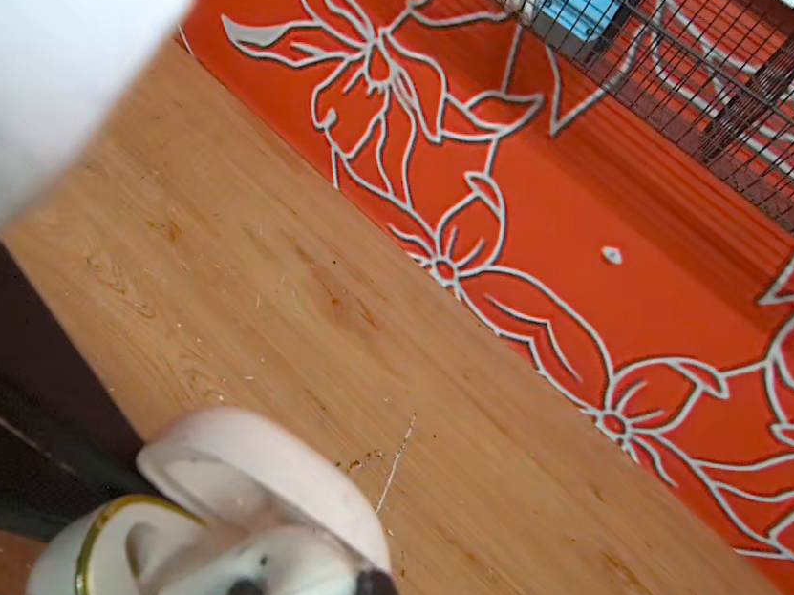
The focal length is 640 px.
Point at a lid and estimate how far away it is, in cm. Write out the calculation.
Position in the image: (226, 461)
Edges: (153, 442), (370, 507)
Span in pixels = √((370 − 153)² + (507 − 442)²) = 227 px
Real span ≈ 4.1 cm
Distance = focal length × real span / span in pixels = 640 × 4.1 / 227 = 11.6 cm
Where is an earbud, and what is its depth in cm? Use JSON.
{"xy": [303, 568], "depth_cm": 9.2}
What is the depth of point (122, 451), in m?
0.124
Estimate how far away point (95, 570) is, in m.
0.102
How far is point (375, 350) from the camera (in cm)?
58.5
